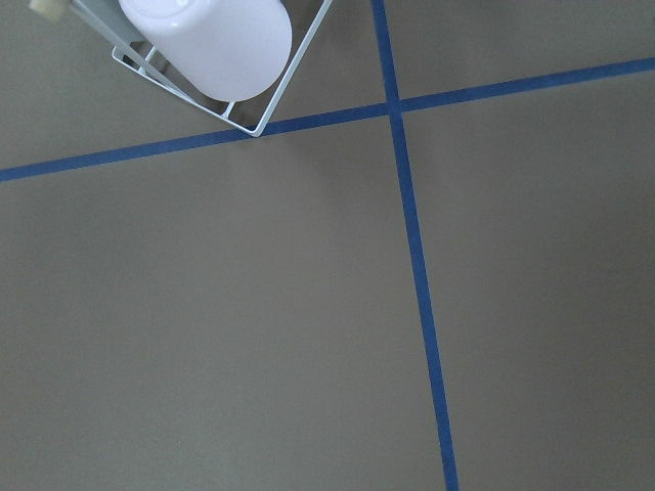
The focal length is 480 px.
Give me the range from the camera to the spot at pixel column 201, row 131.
I'd say 39 cm.

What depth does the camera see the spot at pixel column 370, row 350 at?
Depth: 38 cm.

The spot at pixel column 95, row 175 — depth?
The camera is 40 cm from the spot at pixel column 95, row 175.

